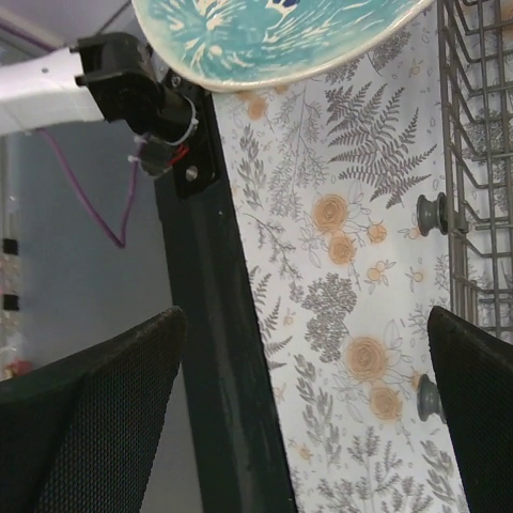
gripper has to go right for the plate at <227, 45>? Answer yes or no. no
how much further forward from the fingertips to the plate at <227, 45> ~12.4 centimetres
